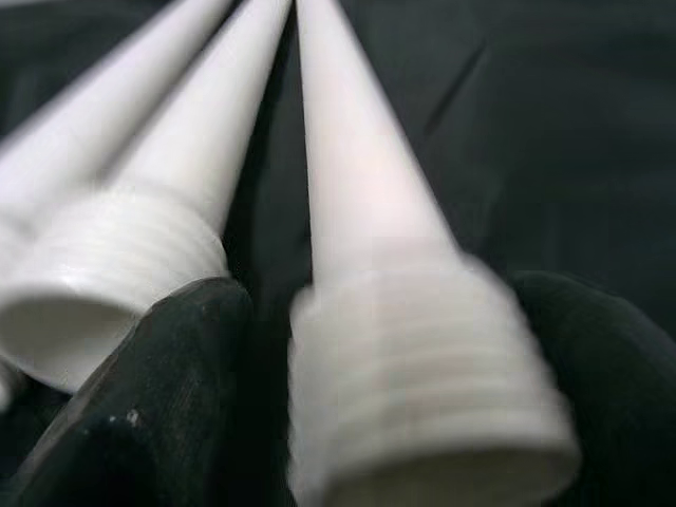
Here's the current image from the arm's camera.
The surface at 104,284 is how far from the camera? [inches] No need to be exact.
3 inches.
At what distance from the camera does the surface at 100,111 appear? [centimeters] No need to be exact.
14 centimeters.
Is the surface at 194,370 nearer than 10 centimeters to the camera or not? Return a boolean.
True
